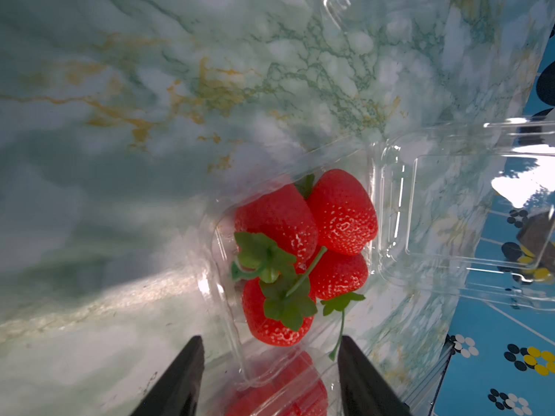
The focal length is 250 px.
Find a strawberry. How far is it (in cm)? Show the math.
Pixel: (339, 202)
Edges: (330, 170), (355, 254)
Apparent size = √((355 − 330)² + (254 − 170)²) = 88 px
Actual size ≈ 4.6 cm
Depth = focal length × actual size / apparent size = 250 × 4.6 / 88 = 13.1 cm
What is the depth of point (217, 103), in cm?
10.7
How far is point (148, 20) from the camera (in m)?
0.09
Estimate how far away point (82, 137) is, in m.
0.08
